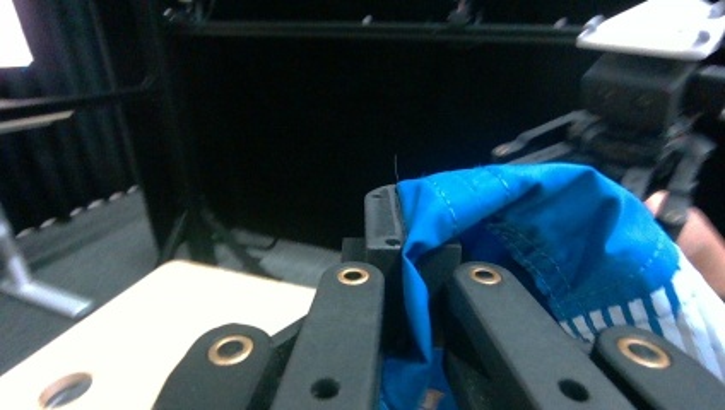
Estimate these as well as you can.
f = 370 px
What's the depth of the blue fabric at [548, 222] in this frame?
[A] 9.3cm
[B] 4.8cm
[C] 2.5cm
A
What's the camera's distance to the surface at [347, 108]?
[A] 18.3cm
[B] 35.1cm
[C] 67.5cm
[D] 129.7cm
D
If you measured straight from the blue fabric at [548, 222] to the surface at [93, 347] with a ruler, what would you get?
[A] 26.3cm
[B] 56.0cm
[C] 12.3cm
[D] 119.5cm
B
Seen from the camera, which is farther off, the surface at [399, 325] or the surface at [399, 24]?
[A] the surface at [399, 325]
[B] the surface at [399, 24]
B
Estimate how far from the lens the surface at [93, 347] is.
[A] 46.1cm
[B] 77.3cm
A
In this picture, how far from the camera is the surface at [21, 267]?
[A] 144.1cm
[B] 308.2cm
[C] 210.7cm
A
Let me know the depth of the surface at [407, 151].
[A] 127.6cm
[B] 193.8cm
A
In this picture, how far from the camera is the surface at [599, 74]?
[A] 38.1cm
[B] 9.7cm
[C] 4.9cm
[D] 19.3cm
D
